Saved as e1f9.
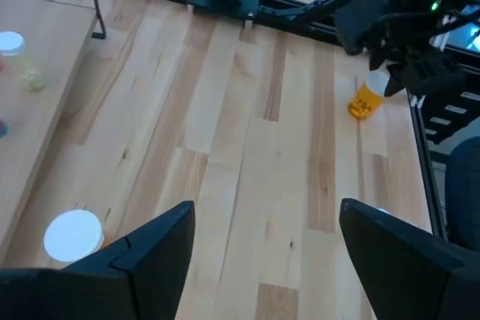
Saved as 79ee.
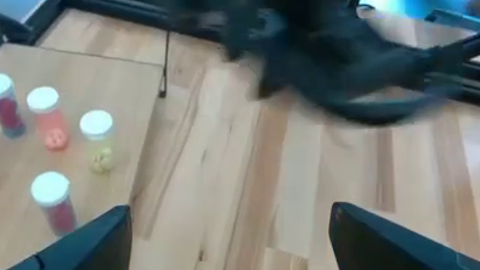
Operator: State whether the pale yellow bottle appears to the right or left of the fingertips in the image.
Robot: Left
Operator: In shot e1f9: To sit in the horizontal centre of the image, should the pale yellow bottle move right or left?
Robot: Right
